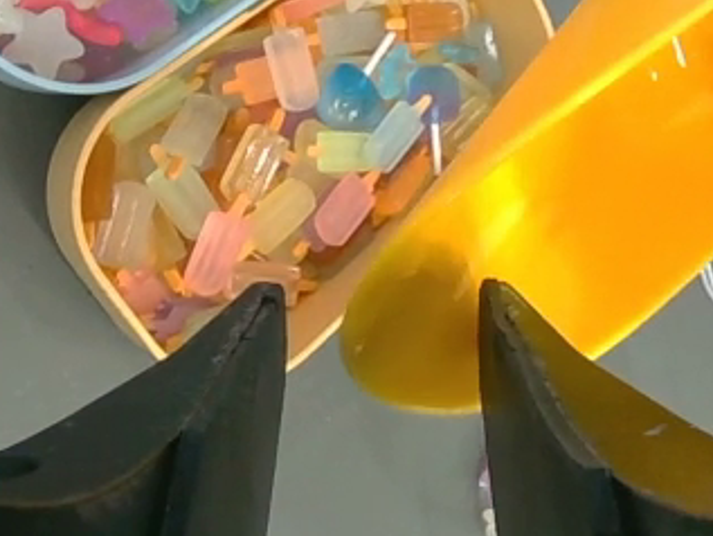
Is the distance from the camera to the tan tray seen at x=68, y=190 greater than the distance to point x=340, y=426? Yes or no?

no

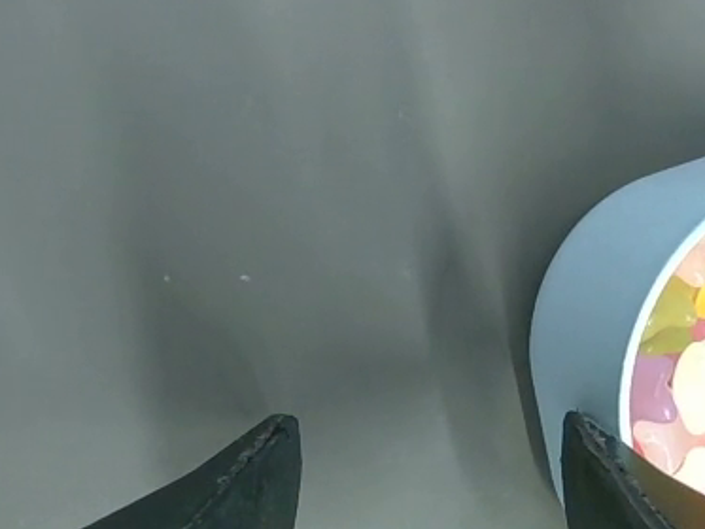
Is the distance from the camera to point x=299, y=221 greater than the distance to point x=233, y=463? Yes or no?

yes

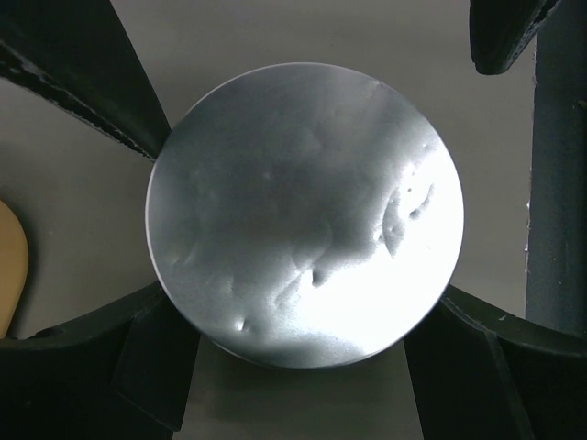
Is the distance from the camera to point x=84, y=417 greater than the distance to point x=419, y=353? Yes or no?

no

